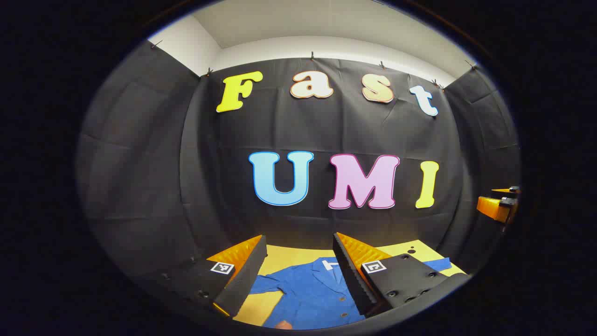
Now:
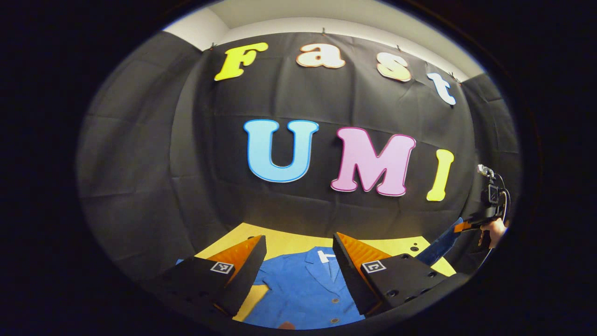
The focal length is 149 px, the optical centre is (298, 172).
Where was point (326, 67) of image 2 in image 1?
[317, 98]
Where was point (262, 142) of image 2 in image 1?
[266, 172]
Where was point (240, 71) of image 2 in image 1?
[240, 103]
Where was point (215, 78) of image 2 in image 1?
[217, 110]
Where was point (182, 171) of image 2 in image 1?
[192, 197]
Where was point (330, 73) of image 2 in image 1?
[321, 102]
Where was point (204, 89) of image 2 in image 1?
[207, 119]
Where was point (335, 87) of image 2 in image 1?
[326, 116]
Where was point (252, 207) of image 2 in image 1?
[260, 229]
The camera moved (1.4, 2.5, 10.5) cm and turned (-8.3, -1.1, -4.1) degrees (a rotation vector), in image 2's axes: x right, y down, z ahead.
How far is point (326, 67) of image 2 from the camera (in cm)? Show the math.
Match in image 1: (317, 98)
Lens distortion: too large to triangulate
Estimated depth ≈ 52.4 cm
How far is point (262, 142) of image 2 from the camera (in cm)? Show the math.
Match in image 1: (266, 172)
Lens distortion: small
With the camera's turn undone = (266, 172) rotated by (8.3, 1.1, 4.1) degrees = (269, 148)
Shift in x = 269 - 262 = 7 px, too small to triangulate
Estimated depth ≈ 62.6 cm
